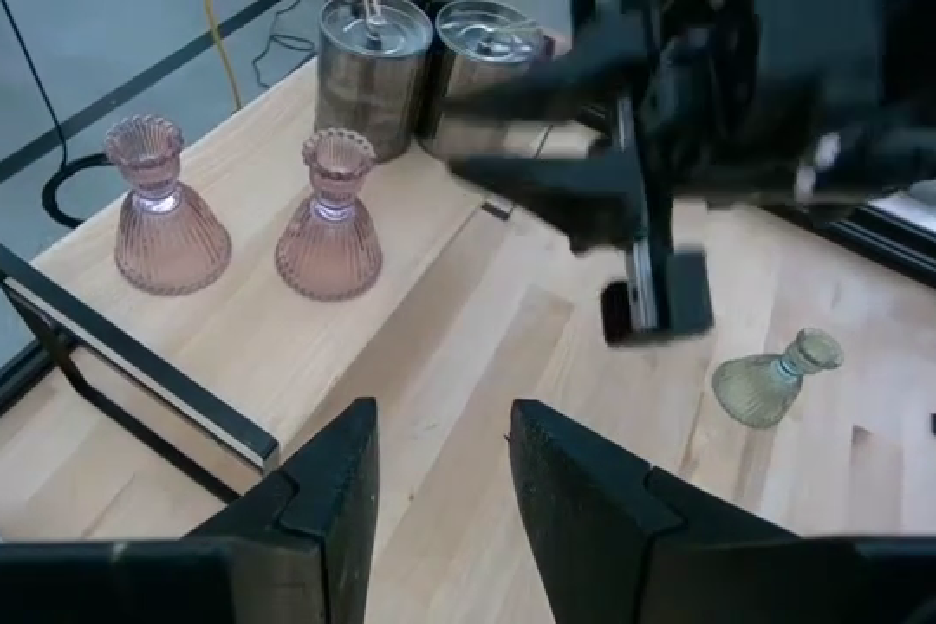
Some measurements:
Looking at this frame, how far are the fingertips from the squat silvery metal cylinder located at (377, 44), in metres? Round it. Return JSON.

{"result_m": 0.32}

